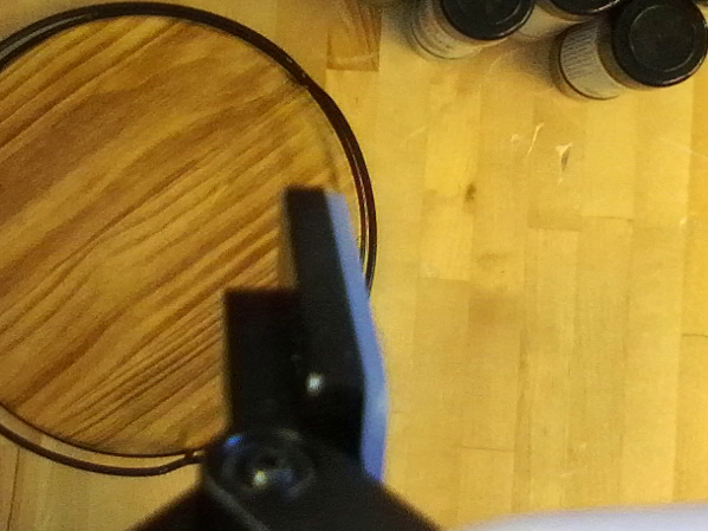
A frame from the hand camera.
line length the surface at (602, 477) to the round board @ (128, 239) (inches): 11.2
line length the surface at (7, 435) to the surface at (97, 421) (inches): 1.9
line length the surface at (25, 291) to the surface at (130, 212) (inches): 2.7
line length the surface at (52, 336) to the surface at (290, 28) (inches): 8.2
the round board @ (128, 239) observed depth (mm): 638
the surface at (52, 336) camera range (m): 0.638
